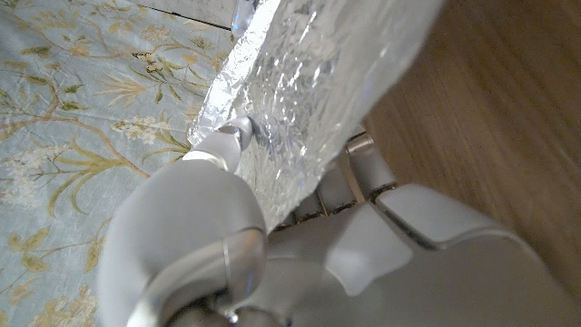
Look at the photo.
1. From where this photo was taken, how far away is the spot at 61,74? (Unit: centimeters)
44.8 cm
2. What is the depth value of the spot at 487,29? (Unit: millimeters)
154 mm
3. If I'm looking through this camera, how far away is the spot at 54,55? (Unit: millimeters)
468 mm
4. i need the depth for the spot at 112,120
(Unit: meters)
0.439 m
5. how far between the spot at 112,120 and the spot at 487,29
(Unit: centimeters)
60.3 cm
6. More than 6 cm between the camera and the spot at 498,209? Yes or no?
Yes
